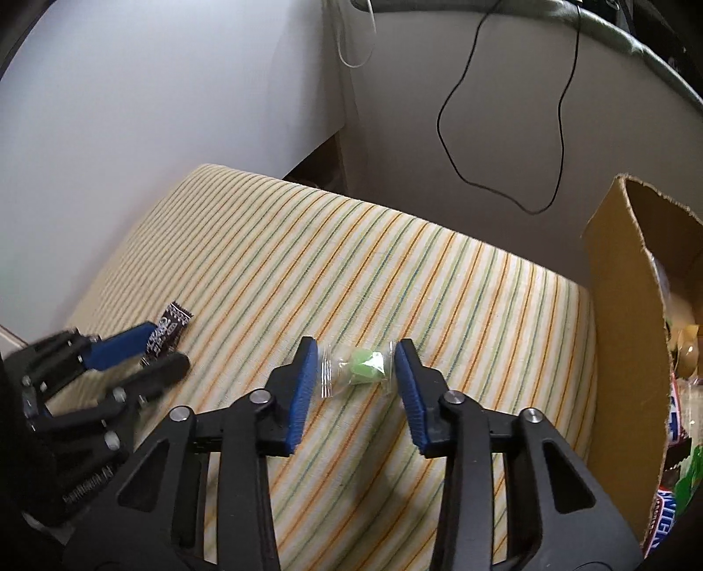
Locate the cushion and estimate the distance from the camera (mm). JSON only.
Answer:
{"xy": [352, 264], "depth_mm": 150}

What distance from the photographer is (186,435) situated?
0.176 ft

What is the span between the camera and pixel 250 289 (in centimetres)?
14.8

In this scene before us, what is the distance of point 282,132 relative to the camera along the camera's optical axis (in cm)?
36.1

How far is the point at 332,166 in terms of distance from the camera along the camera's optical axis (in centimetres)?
57.8

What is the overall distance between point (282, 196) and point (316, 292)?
8.5cm

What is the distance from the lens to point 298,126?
0.384 m

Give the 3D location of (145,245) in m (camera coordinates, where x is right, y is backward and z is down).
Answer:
(-0.181, -0.182, -0.028)

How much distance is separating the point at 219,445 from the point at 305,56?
0.462 meters

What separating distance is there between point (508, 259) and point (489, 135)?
1.005 feet

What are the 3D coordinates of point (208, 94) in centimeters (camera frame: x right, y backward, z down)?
(-16.8, -22.6, -21.2)

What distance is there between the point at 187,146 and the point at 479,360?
1.107ft

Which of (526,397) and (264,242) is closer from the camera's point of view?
(526,397)

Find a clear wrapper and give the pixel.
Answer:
(365,365)

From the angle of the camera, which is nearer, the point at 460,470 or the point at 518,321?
the point at 460,470

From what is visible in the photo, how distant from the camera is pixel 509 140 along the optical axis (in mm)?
322

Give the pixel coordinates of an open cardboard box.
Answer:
[624,308]

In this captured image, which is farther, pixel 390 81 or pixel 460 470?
pixel 390 81

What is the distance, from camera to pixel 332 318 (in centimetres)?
13.4

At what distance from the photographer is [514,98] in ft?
0.875
